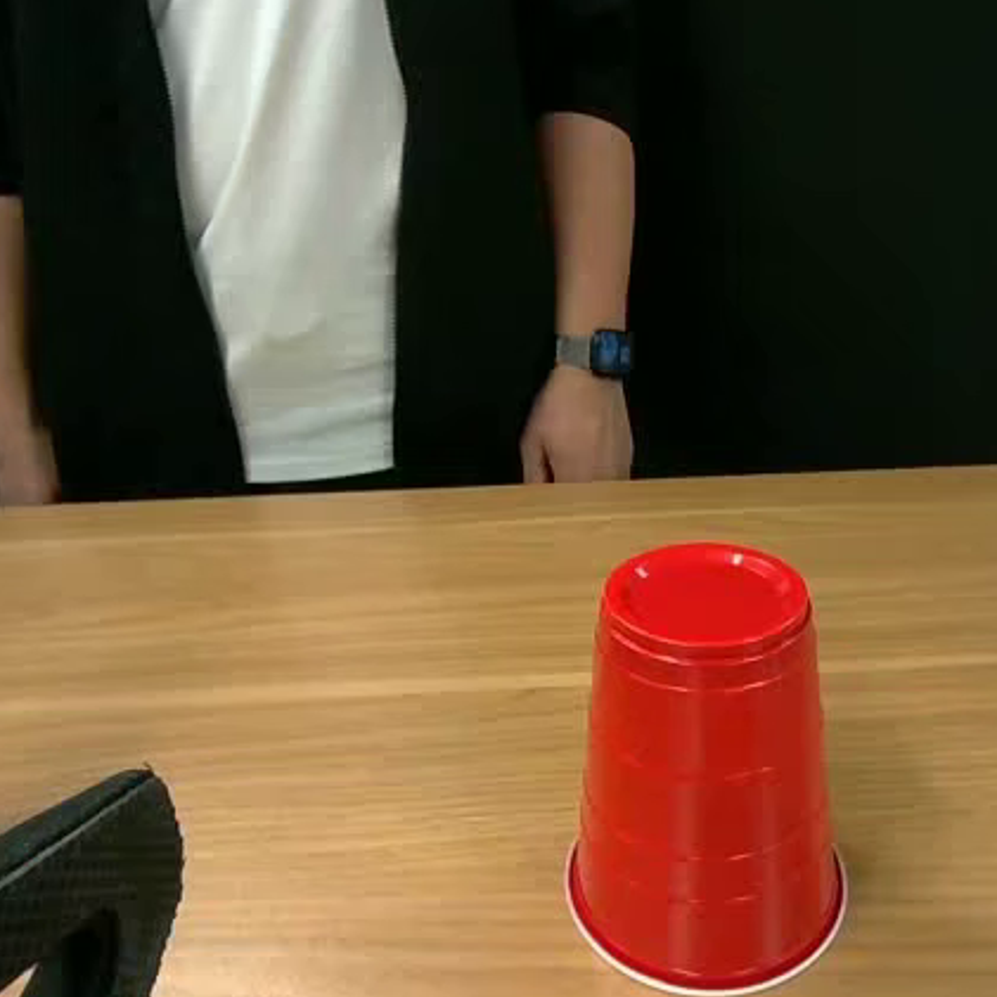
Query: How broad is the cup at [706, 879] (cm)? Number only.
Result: 7.5
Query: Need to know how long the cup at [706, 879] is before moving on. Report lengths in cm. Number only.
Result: 13.9
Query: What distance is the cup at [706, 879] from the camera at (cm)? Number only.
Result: 27.0
